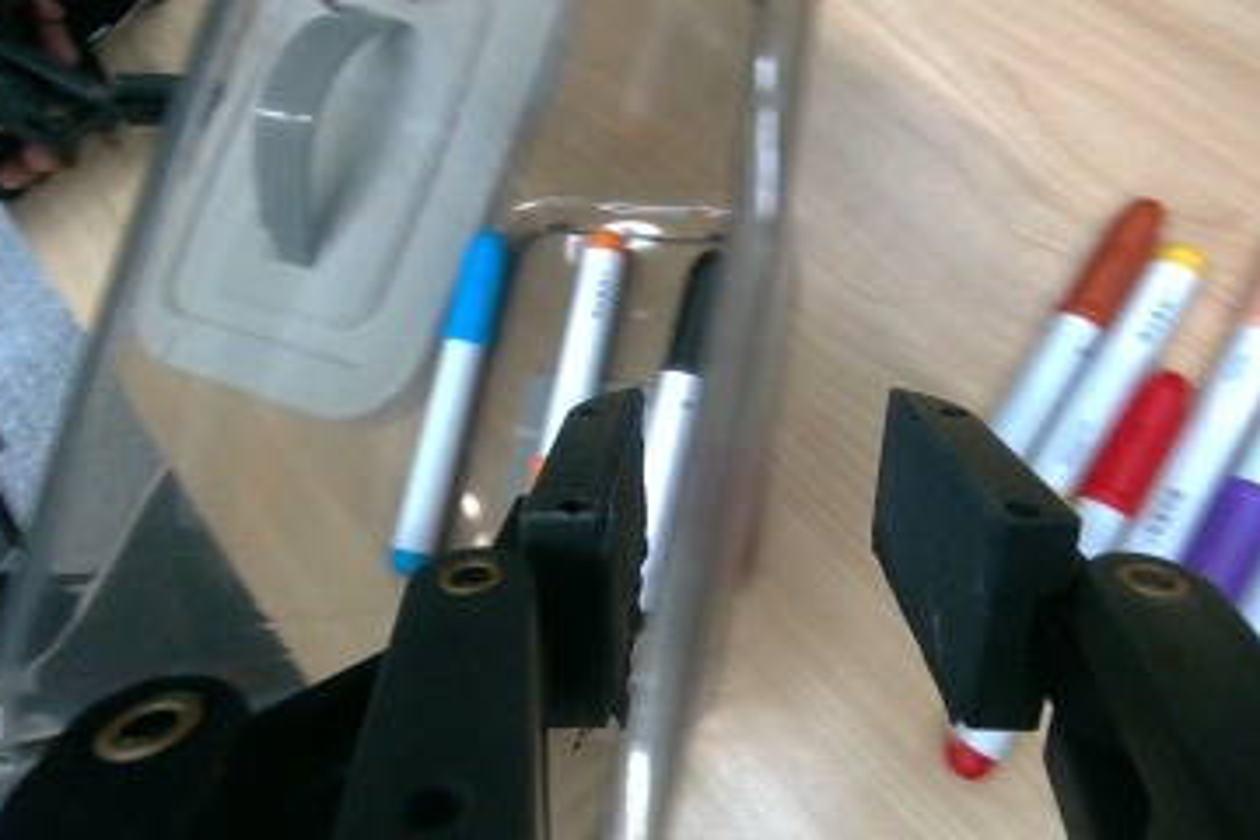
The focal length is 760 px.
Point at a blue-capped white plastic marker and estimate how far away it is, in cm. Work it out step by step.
Location: (470, 323)
Edges: (405, 573), (494, 231)
Size in pixels = √((494 - 405)² + (573 - 231)²) = 353 px
True size ≈ 13.5 cm
Depth = focal length · true size / size in pixels = 760 · 13.5 / 353 = 29.1 cm
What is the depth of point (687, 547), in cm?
14.1
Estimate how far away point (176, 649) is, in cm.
31.7
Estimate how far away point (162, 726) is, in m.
0.06
